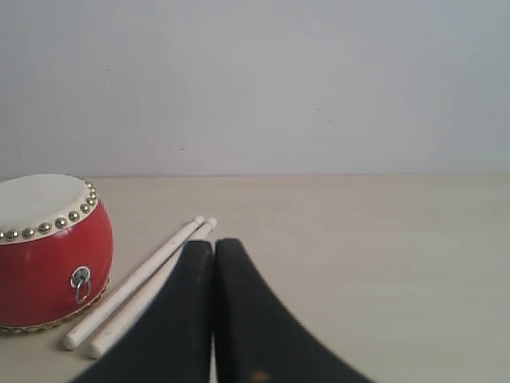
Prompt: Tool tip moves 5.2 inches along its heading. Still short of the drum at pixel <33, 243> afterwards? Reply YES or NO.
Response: YES.

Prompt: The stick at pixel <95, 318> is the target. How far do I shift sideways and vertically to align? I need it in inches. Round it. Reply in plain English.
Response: 4 inches to the left and 9 inches down to line up with the stick at pixel <95, 318>.

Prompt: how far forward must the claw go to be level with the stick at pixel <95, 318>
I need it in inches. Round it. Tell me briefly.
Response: 10 inches forward.

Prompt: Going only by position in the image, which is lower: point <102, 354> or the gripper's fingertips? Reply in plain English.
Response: Point <102, 354> is lower in the image.

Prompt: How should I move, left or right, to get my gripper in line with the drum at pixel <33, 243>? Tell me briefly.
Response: Left, no doubt.

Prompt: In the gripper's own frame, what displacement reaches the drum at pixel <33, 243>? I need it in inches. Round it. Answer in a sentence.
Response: Using the gripper's own axes, the move from the fingertips to the drum at pixel <33, 243> is 6 inches to the left, 6 inches down and 10 inches forward.

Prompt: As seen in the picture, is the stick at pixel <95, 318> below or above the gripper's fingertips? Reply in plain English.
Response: The stick at pixel <95, 318> appears below the gripper's fingertips in the picture.

